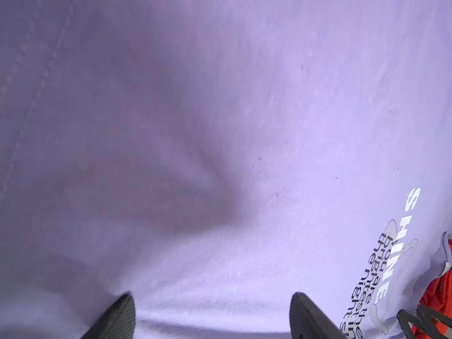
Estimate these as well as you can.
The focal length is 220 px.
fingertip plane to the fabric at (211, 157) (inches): 1.2
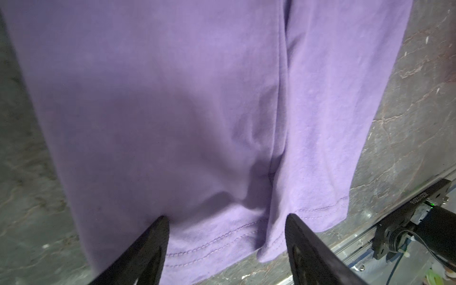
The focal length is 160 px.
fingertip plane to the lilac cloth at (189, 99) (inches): 0.7
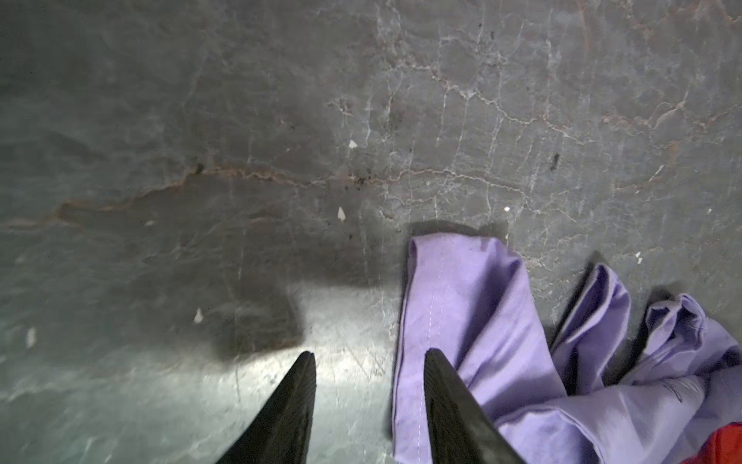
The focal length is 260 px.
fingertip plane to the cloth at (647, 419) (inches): 1.4
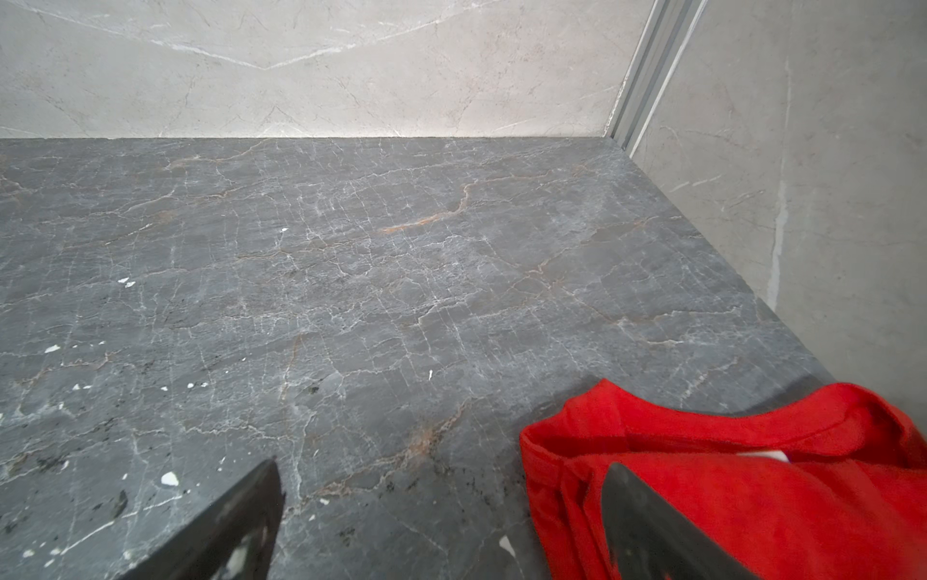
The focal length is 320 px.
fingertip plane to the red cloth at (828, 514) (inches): 0.7
